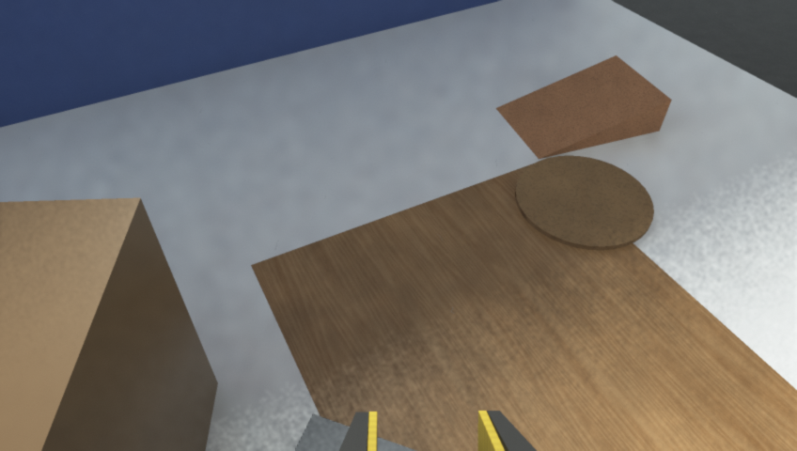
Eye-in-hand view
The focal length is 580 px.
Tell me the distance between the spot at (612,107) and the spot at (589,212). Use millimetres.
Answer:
125 millimeters.
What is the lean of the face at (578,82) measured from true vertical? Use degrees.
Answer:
75°.
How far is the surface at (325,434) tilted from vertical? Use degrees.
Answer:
90°.
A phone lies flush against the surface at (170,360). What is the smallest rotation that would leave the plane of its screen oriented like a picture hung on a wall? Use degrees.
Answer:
0°.
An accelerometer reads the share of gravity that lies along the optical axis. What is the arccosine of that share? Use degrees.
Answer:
45°.
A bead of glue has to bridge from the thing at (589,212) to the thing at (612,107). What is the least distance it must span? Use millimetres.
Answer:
6 millimeters.
